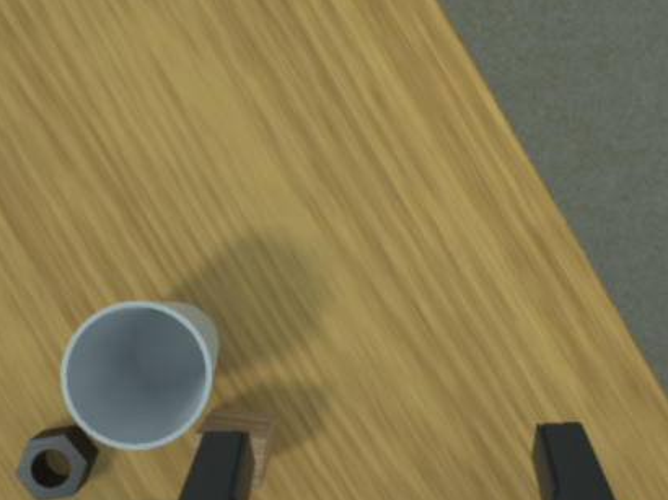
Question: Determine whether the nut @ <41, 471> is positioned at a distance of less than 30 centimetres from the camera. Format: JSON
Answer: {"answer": false}

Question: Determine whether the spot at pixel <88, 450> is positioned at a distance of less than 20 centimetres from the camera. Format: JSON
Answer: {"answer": false}

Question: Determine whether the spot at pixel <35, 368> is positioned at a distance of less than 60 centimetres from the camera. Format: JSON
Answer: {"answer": true}

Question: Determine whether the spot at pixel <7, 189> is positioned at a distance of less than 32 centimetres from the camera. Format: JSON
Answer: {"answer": false}

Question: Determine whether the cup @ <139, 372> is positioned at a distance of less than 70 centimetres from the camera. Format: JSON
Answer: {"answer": true}

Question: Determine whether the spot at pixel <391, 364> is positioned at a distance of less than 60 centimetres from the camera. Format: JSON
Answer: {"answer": true}

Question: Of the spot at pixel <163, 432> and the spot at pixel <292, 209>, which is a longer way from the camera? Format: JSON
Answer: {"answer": "spot at pixel <292, 209>"}

